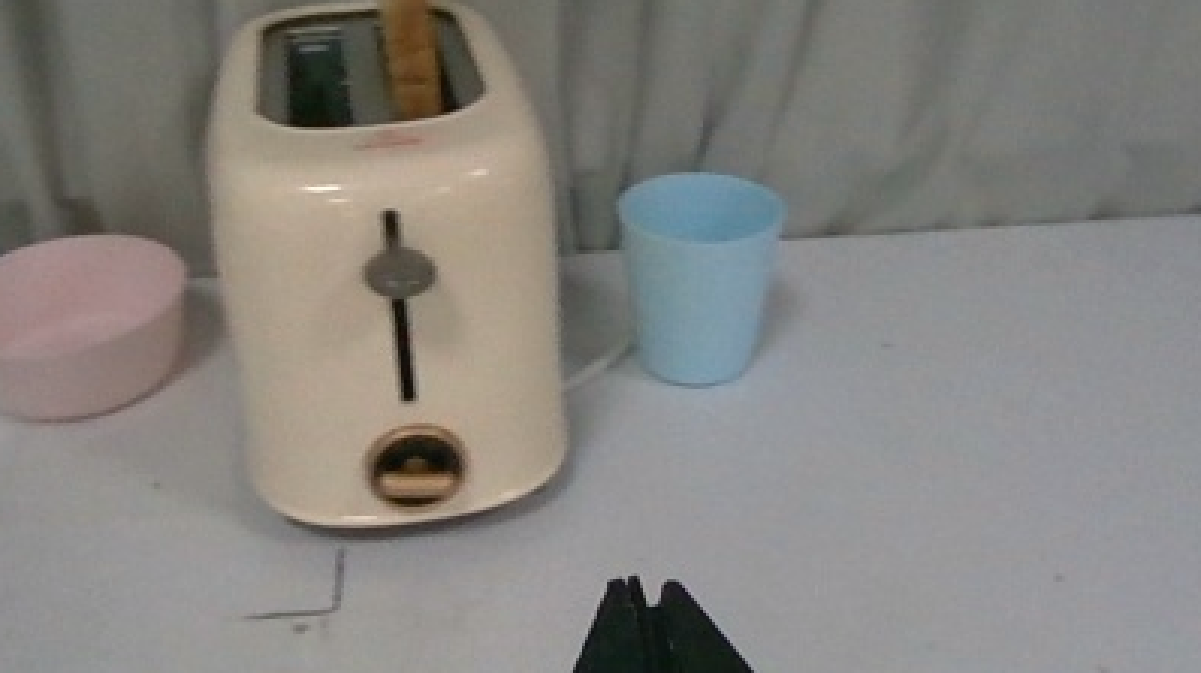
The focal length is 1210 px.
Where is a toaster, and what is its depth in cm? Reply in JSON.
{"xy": [387, 245], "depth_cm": 41.8}
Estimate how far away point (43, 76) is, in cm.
61.1
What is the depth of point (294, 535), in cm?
49.7
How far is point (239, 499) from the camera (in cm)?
51.8
